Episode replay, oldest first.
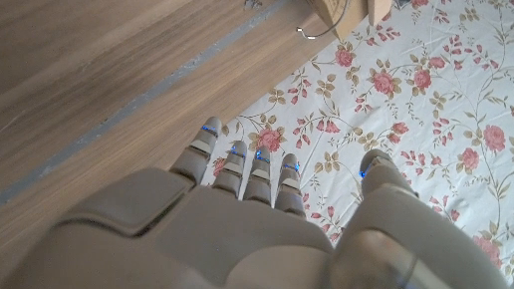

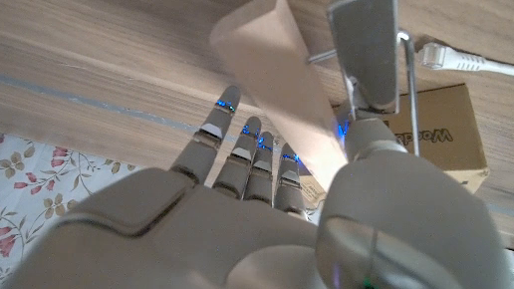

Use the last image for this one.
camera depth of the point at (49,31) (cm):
20.4
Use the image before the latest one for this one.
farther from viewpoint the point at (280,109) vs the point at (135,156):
point at (280,109)
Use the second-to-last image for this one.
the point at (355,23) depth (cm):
30.6
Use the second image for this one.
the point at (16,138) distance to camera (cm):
53.3
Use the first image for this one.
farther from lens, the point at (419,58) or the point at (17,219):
point at (419,58)
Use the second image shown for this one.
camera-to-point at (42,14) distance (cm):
18.9
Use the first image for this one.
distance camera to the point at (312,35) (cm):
43.9
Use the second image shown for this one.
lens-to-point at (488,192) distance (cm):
28.8
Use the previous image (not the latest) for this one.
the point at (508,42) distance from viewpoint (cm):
58.5
